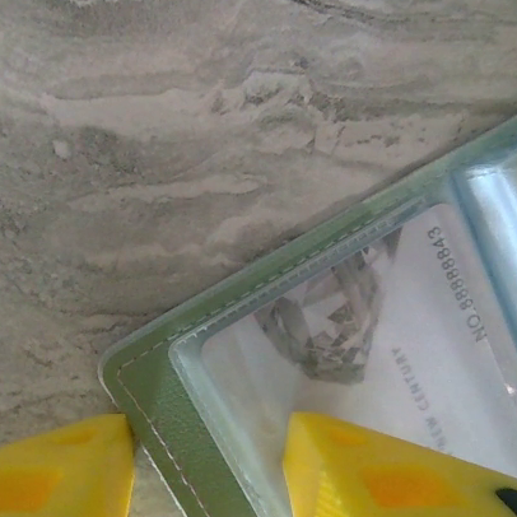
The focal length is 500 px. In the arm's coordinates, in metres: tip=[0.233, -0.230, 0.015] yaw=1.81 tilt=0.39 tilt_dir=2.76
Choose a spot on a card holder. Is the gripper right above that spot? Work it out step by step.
Card holder: at (163, 394)
Where the gripper would land: (209, 437)
Offset right in the image ≈ -0.008 m
Offset up in the image ≈ 0.009 m
Image right, in the arm's axes = (cos(yaw), sin(yaw)) = (cos(1.81), sin(1.81)) = (-0.237, 0.972)
Image up, in the arm's axes = (-sin(yaw), cos(yaw)) = (-0.972, -0.237)
Move = offset right · image right + offset up · image up = -0.008 · (-0.237, 0.972) + 0.009 · (-0.972, -0.237) = (-0.007, -0.010) m
New position = tip + move = (0.233, -0.230) + (-0.007, -0.010) = (0.226, -0.240) m
Distance to move = √((-0.007)² + (-0.010)²) = 0.012 m
Lined up (within 0.02 m)? 0.012 < 0.02, so yes
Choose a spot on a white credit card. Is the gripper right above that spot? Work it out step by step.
White credit card: at (390, 352)
Where the gripper would land: (209, 437)
Offset right in the image ≈ 0.035 m
Offset up in the image ≈ 0.015 m
Image right, in the arm's axes = (cos(yaw), sin(yaw)) = (cos(1.81), sin(1.81)) = (-0.237, 0.972)
Image up, in the arm's axes = (-sin(yaw), cos(yaw)) = (-0.972, -0.237)
Move = offset right · image right + offset up · image up = 0.035 · (-0.237, 0.972) + 0.015 · (-0.972, -0.237) = (-0.023, 0.030) m
New position = tip + move = (0.233, -0.230) + (-0.023, 0.030) = (0.210, -0.200) m
Distance to move = √((-0.023)² + 0.030²) = 0.038 m
Lined up (within 0.02 m)? 0.038 ≥ 0.02, so no
